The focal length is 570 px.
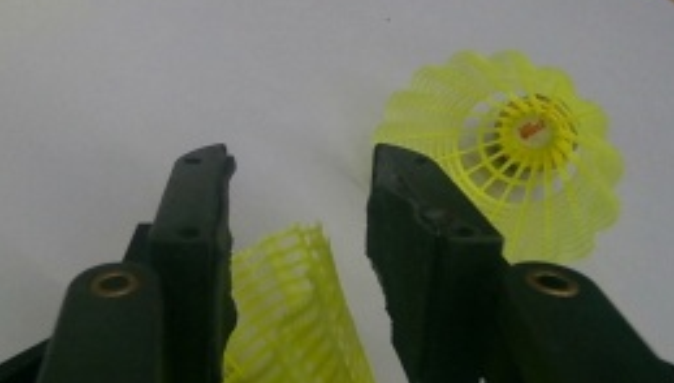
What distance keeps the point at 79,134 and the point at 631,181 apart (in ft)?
0.678

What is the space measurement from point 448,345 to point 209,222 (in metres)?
0.036

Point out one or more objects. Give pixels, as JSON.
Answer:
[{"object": "yellow plastic-mesh shuttlecock", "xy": [290, 360]}]

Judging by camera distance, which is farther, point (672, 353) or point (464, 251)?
point (672, 353)

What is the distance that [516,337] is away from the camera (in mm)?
67

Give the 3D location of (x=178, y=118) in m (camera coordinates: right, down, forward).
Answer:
(-0.047, -0.022, 0.162)

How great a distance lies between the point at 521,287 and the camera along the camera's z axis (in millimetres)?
71

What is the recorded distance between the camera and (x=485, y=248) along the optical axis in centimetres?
7.6

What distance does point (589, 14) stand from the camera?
298mm

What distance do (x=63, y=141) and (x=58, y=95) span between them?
16mm

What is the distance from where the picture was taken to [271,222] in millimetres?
160

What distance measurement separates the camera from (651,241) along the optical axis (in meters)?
0.227

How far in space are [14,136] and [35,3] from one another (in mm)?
49

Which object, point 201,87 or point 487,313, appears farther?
point 201,87

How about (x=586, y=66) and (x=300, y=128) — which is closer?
(x=300, y=128)

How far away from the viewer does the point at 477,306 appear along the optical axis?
0.078 m

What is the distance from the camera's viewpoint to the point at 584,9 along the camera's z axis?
0.298 m

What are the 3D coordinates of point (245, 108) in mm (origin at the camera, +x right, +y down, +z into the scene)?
(-29, -26, 175)
